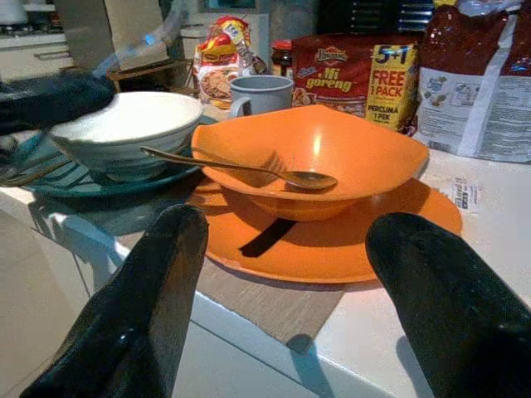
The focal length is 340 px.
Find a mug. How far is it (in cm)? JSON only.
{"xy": [264, 93], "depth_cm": 39.9}
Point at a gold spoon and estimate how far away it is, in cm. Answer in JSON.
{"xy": [304, 180], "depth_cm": 33.0}
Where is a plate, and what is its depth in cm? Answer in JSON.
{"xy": [257, 244], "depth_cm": 26.2}
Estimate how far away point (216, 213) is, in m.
0.295
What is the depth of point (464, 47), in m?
0.375
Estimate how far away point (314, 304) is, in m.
0.218
